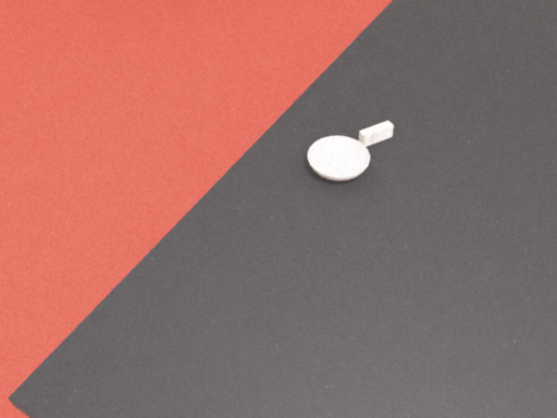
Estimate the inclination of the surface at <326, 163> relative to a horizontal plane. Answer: 0°
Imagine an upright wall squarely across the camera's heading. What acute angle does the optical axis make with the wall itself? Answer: 43°
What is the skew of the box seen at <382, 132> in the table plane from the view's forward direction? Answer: 63°
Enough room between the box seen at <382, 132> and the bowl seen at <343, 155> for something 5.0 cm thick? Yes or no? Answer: No
